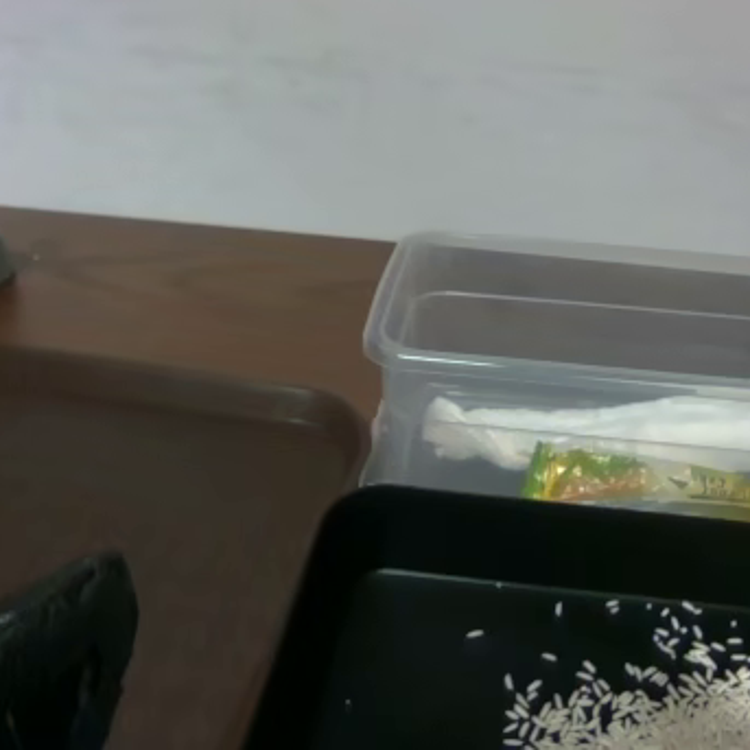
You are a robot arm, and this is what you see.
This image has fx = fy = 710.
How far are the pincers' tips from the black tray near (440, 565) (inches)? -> about 8.6 inches
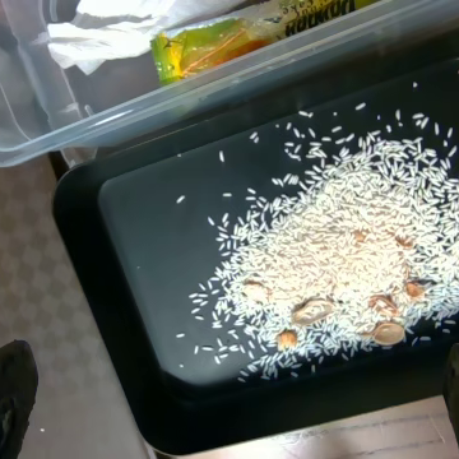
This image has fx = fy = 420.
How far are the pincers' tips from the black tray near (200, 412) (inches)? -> about 8.4 inches
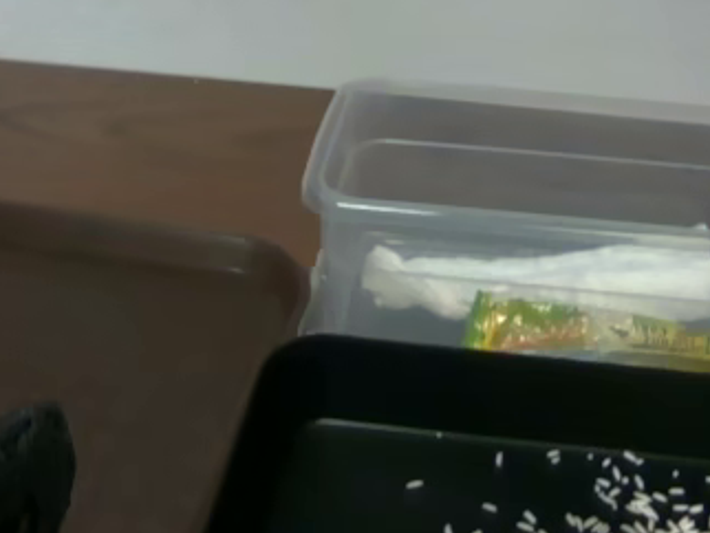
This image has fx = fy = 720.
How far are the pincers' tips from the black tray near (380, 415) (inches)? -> about 8.6 inches
